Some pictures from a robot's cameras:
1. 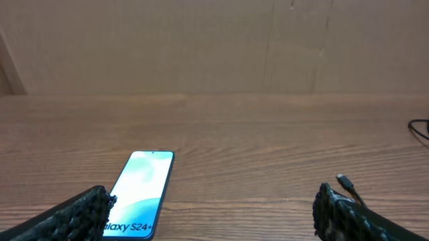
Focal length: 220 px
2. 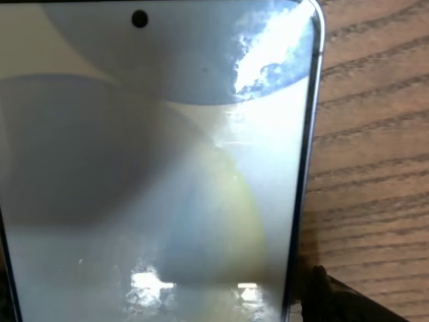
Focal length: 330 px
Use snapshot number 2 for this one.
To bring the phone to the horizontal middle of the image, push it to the right.
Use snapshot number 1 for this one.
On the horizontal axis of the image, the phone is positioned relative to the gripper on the left.
